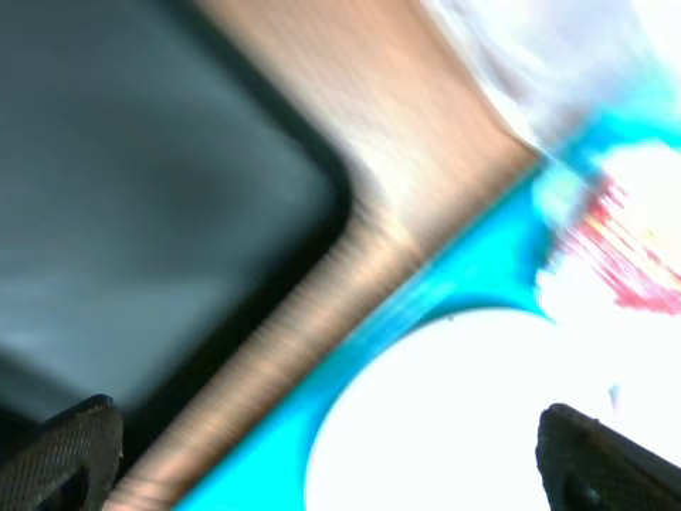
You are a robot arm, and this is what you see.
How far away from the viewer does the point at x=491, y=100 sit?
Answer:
9.0 inches
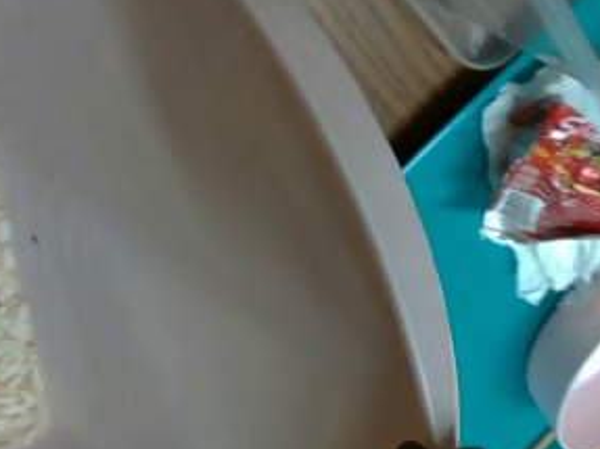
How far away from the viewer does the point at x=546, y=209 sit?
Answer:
12.7 inches
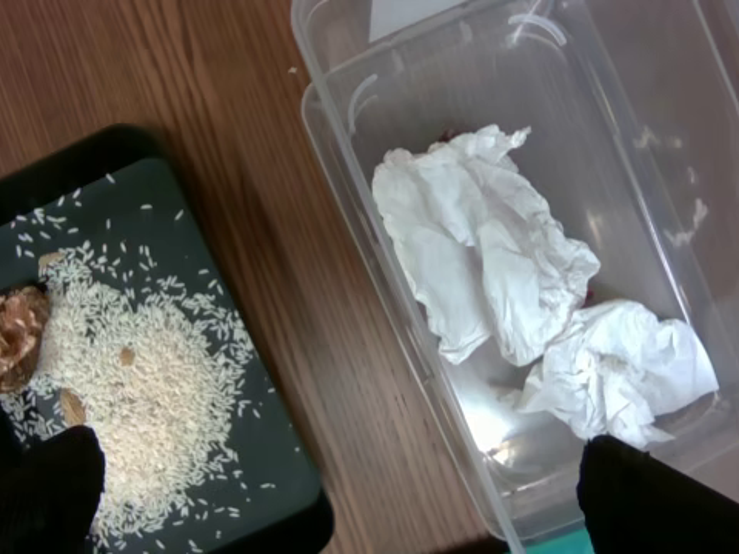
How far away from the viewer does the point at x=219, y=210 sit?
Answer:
12.5 inches
